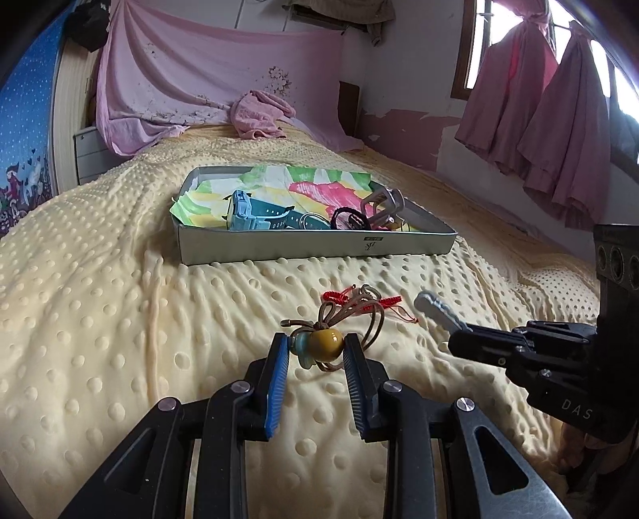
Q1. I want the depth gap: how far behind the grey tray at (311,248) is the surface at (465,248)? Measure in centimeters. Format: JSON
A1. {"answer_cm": 11.7}

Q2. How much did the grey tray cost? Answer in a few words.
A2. Can't tell from the photo

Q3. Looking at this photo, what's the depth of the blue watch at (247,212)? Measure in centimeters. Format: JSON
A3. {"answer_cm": 21.0}

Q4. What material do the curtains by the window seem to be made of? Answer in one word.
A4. Fabric

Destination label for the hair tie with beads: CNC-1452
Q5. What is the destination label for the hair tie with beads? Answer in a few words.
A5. CNC-1452

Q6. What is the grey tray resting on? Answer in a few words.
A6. A bed with a cream cover

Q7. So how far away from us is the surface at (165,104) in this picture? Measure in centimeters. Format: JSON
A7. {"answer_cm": 88.0}

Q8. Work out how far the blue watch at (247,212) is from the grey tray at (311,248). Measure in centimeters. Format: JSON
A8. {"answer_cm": 6.7}

